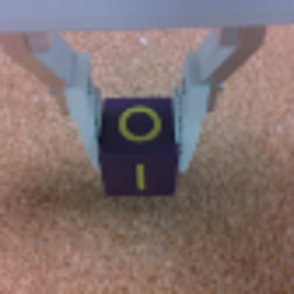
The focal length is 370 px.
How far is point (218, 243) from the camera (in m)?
0.190
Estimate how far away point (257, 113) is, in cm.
25.2
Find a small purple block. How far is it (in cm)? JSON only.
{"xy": [138, 155], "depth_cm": 15.8}
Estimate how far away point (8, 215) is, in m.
0.199
